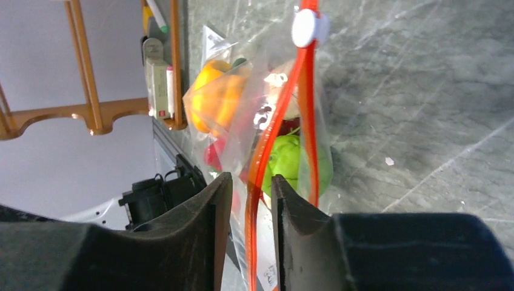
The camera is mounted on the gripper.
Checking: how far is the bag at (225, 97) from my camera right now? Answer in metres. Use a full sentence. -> From the look of it, the bag at (225, 97) is 0.27 meters from the camera.
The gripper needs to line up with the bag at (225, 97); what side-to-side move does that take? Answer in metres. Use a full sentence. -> In the left-right direction, the bag at (225, 97) is displaced from the claw by 0.03 meters to the left.
